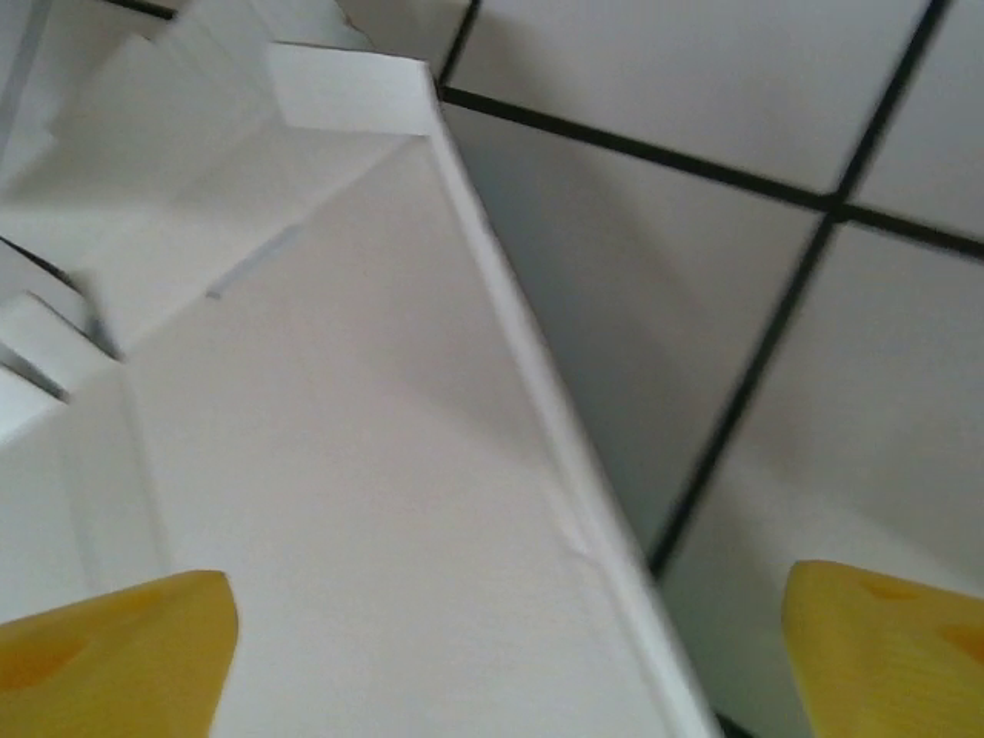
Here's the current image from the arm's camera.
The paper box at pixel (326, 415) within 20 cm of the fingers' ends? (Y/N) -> Y
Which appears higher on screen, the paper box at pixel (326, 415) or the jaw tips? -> the paper box at pixel (326, 415)
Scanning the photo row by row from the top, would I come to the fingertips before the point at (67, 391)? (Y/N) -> N
